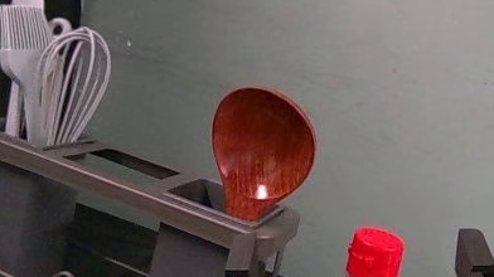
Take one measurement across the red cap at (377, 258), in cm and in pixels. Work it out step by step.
True size ~ 2.7 cm
Endpoints: (349, 252), (400, 263)
Size in pixels = sqrt((400 - 349)**2 + (263 - 252)**2) = 52 px
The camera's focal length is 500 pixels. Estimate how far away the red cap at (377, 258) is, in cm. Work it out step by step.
Distance = focal length * true size / size in pixels = 500 * 2.7 / 52 = 26.0 cm
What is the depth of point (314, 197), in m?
0.862
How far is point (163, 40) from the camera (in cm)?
92.8
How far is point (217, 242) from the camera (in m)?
0.269
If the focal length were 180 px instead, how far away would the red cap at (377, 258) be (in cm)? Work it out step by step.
Distance = focal length * true size / size in pixels = 180 * 2.7 / 52 = 9.3 cm
